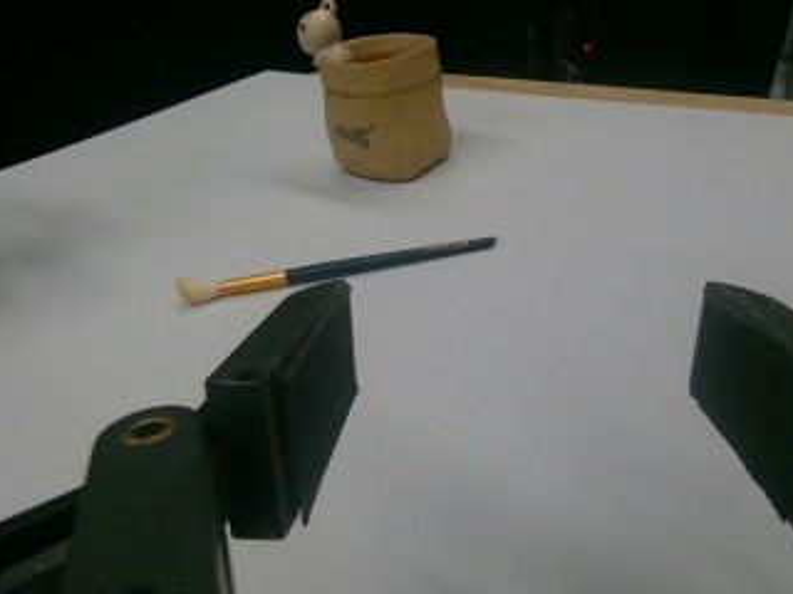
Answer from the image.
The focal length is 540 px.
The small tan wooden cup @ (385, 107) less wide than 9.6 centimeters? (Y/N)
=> Y
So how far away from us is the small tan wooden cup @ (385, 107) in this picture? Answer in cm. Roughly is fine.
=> approximately 32 centimeters
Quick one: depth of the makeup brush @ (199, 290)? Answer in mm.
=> approximately 267 millimeters
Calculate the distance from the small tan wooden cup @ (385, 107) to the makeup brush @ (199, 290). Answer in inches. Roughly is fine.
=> approximately 6 inches
